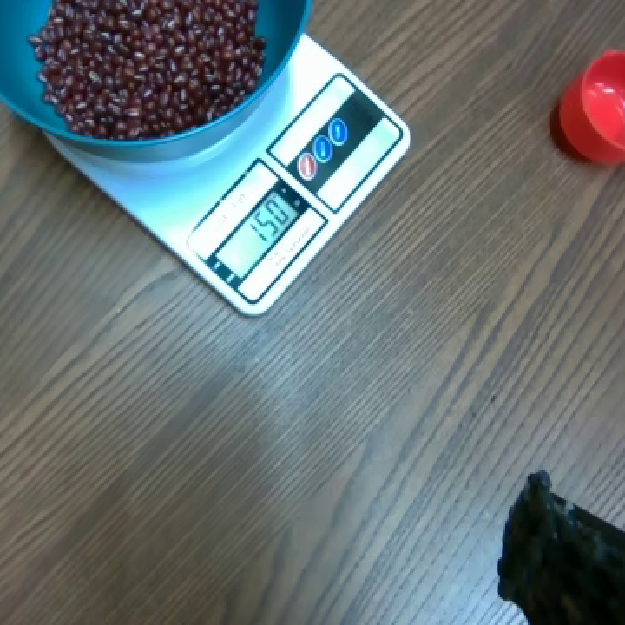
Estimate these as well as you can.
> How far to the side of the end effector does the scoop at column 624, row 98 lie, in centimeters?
23.7 centimeters right
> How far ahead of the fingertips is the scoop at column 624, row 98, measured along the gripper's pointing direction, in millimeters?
Roughly 305 millimeters
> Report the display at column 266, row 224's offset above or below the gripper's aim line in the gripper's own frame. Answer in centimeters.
2.6 centimeters down
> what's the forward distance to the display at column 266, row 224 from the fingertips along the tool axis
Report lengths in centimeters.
Roughly 24.8 centimeters
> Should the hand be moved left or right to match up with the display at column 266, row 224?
Right
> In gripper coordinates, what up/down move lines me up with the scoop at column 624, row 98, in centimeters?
4.0 centimeters up
